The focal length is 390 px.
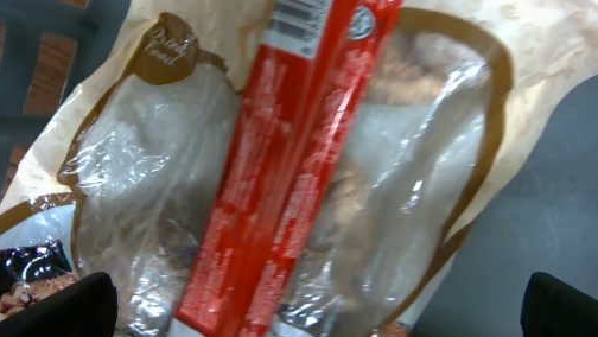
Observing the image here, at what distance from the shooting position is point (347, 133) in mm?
99

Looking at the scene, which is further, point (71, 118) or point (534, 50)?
point (71, 118)

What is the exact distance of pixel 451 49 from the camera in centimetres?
9.8

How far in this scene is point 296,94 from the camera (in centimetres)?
9.8

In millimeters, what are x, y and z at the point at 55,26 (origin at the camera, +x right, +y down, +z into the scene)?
(-74, -43, 117)

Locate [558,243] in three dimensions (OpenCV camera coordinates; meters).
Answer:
(0.084, 0.024, 0.121)

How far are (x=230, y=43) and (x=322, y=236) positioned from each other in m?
0.061

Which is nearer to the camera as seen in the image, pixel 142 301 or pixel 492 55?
pixel 492 55

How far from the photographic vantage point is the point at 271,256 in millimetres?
103

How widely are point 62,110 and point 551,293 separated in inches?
5.67

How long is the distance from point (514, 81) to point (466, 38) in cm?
1.9

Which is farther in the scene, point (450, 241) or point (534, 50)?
point (450, 241)

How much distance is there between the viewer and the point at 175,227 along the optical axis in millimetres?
119

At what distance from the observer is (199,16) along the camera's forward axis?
11.6cm

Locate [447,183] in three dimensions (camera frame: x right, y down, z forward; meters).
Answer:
(0.044, 0.004, 0.111)

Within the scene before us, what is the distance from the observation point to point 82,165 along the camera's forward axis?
0.413 feet

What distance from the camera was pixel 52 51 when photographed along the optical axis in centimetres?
11.9

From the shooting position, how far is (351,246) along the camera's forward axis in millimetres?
110

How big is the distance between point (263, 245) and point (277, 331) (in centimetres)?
2.8

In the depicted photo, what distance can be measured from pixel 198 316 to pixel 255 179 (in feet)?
0.143

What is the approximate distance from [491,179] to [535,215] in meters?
0.022
